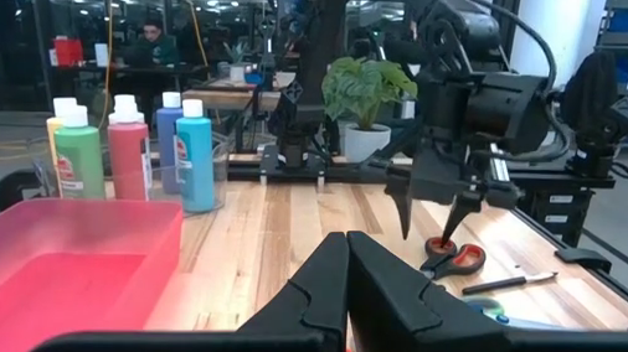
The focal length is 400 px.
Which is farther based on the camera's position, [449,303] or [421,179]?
[421,179]

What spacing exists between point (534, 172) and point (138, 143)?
73.9 cm

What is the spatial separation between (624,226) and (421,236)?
3006 millimetres

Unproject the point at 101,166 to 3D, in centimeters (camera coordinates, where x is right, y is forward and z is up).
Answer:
(-27.5, 51.8, 1.2)

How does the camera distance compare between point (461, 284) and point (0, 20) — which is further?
point (0, 20)

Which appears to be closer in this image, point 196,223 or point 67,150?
point 67,150

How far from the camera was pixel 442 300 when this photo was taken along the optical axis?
0.067 meters

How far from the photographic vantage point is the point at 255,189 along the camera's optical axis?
28.94 inches

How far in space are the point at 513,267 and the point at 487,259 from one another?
3.1 cm

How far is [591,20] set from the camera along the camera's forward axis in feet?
11.126

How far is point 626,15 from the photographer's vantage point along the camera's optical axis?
11.695ft

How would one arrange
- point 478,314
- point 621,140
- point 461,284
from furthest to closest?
point 621,140, point 461,284, point 478,314

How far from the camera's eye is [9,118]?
422.4 centimetres

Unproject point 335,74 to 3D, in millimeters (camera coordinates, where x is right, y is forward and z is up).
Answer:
(45, 829, 207)

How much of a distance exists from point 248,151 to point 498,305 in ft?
2.182

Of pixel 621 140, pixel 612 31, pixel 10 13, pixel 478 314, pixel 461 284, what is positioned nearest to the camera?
pixel 478 314

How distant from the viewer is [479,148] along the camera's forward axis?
41.4cm

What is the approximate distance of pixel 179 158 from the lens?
0.603 meters

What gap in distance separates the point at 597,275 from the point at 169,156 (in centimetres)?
61.6

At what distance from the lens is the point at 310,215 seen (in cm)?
63.1

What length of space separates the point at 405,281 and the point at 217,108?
2.051 metres

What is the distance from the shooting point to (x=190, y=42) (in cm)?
402.7

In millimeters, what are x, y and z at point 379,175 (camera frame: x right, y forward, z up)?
(82, 506, 1)
